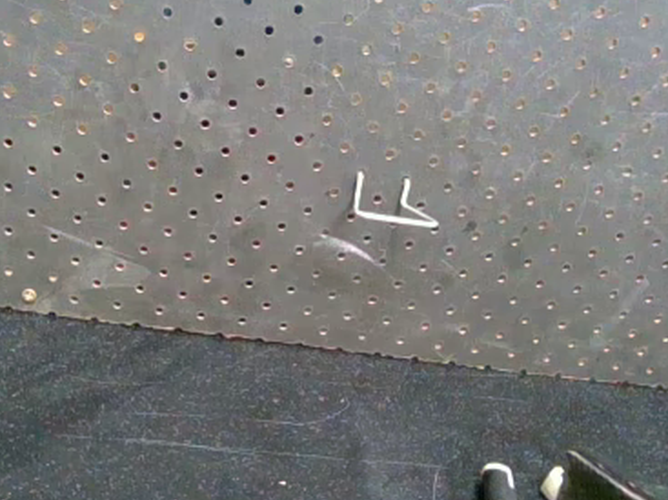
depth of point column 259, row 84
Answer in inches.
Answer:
12.2 in
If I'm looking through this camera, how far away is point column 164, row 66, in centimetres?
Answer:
29.9 cm
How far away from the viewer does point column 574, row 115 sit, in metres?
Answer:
0.346 m
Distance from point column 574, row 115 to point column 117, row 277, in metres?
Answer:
0.277 m
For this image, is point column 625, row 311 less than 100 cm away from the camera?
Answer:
Yep
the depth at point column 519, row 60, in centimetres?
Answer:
32.8 cm
